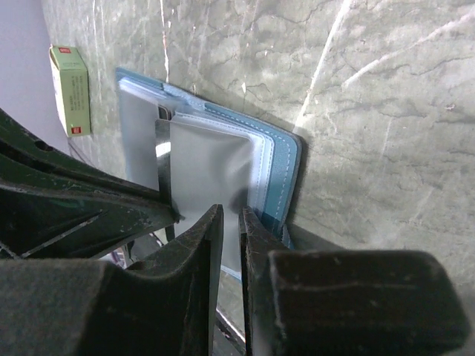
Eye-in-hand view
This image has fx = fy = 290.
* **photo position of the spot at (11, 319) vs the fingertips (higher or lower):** lower
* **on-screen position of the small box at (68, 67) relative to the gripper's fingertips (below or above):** above
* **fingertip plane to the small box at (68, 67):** 25 cm
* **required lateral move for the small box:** left
